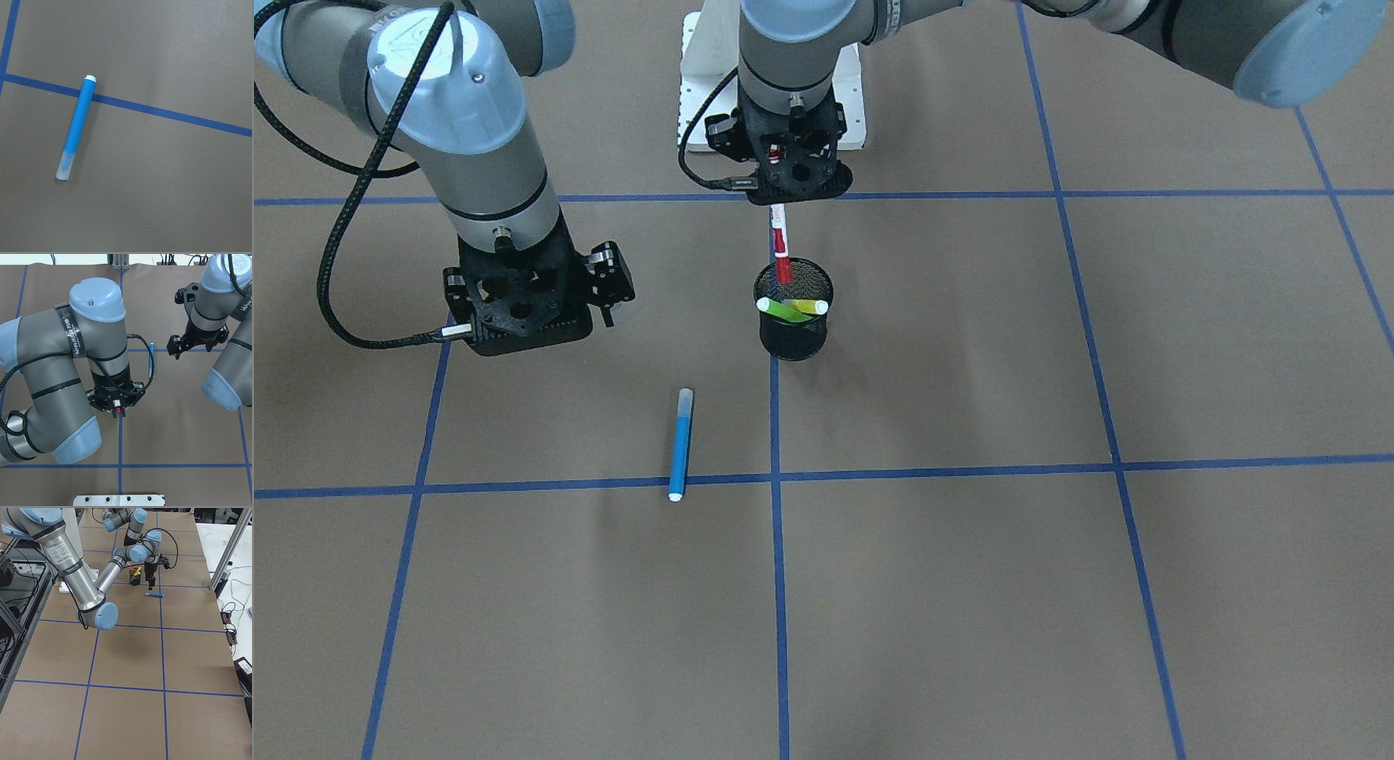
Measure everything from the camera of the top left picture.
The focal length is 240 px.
| the blue pen seen at column 77, row 128 camera depth | 29.8 cm. |
| object length the blue pen seen at column 77, row 128 | 13.4 cm. |
| the blue pen seen at column 77, row 128 measured width | 1.6 cm. |
